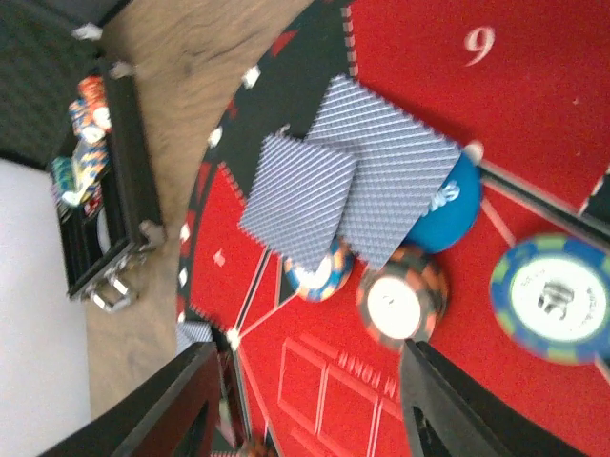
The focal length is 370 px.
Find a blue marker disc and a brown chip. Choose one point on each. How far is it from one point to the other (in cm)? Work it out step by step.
Blue marker disc: at (448, 214), depth ~ 15.0 cm
Brown chip: at (402, 300), depth ~ 16.0 cm
Gap across the image ~ 4.0 cm
Depth gap = 16.0 - 15.0 = 1.0 cm
Distance = sqrt(gap across the image**2 + depth gap**2) = sqrt(4.0**2 + 1.0**2) = 4.1 cm
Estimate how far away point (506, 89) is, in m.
0.135
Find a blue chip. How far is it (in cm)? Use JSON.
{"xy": [558, 297], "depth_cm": 11.9}
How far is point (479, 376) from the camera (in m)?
0.149
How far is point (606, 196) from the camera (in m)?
0.116
